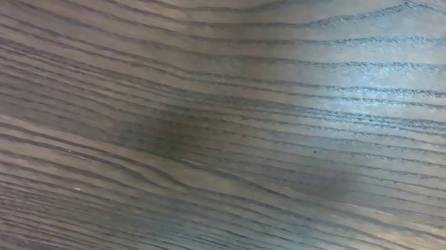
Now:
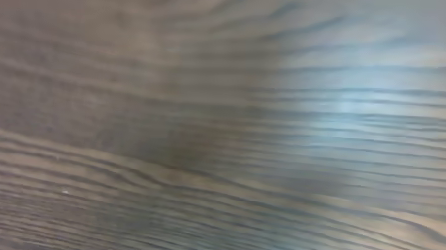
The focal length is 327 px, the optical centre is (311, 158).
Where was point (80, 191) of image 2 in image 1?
[93, 188]
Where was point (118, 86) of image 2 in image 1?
[140, 73]
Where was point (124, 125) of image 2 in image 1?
[145, 117]
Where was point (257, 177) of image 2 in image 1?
[290, 183]
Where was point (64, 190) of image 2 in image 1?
[76, 187]
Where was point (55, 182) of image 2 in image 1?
[66, 177]
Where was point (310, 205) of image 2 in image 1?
[346, 217]
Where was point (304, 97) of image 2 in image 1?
[349, 96]
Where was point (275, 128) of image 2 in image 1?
[314, 130]
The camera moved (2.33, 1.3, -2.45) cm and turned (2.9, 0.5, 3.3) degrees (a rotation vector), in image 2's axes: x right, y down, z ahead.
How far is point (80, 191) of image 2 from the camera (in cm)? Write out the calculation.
In image 1: (93, 188)
Lens distortion: small
With the camera's turn undone = (93, 188) rotated by (-2.9, -0.5, -3.3) degrees = (90, 218)
Shift in y = 218 - 191 = 27 px
Pixels from centre = 218 - 158 = 60 px
Depth = (focal length * move down - pixels from centre * move ahead) / shift = (327 * 1.3 - 60 * (-2.45)) / 27 = (425.1 - (-147)) / 27 = 572.1 / 27 = 21.2 cm
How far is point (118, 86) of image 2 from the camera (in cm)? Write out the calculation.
In image 1: (140, 73)
Lens distortion: small
With the camera's turn undone = (140, 73) rotated by (-2.9, -0.5, -3.3) degrees = (134, 100)
Shift in x = 134 - 118 = 16 px
Pixels from centre = 134 - 311 = -177 px
Depth = (focal length * move right - pixels from centre * move ahead) / shift = (327 * 2.33 - (-177) * (-2.45)) / 16 = (761.91 - 433.65) / 16 = 328.26 / 16 = 20.5 cm
